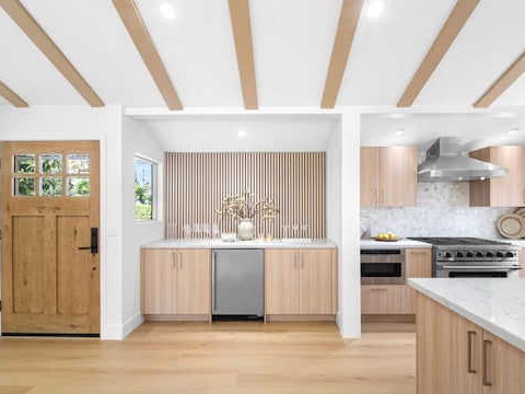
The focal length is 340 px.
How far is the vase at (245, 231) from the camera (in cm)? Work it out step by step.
Opposite edges: (245, 218), (245, 240)
Actual size: about 28.0 cm
Size in pixels = 240 - 218 = 22 px
Distance = focal length * actual size / size in pixels = 340 * 28.0 / 22 = 432.7 cm
